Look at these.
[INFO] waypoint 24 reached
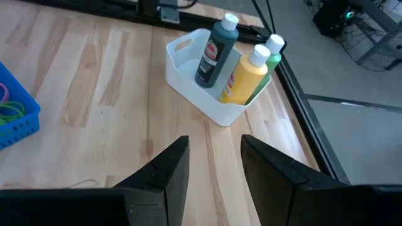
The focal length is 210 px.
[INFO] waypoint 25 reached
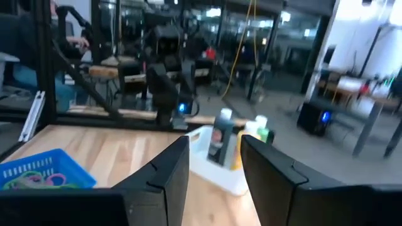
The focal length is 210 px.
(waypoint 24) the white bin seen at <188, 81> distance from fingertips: 293 mm.
